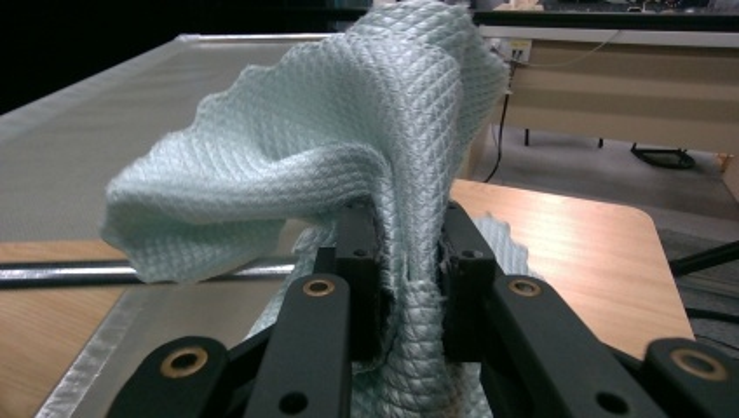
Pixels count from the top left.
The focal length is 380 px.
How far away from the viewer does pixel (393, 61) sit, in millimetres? 97
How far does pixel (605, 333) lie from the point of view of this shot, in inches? 13.0
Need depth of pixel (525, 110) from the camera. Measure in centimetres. 152.0
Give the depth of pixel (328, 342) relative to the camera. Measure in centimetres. 5.8
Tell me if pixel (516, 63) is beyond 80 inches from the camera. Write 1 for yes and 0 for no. 0
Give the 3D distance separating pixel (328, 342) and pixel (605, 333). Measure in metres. 0.357
